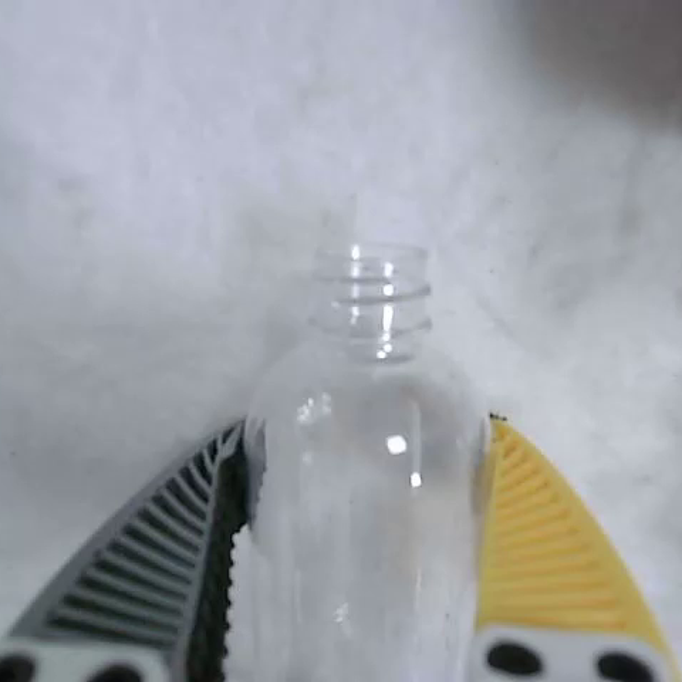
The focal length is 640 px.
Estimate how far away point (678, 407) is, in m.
0.129
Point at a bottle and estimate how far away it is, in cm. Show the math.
Position in the image: (367, 434)
Edge pixels: (249, 463), (478, 463)
Apparent size = 478 - 249 = 229 px
Real size ≈ 5.0 cm
Distance from the camera = focal length · real size / apparent size = 640 · 5.0 / 229 = 14.0 cm
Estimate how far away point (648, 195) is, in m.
0.118
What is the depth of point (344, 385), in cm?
13.7
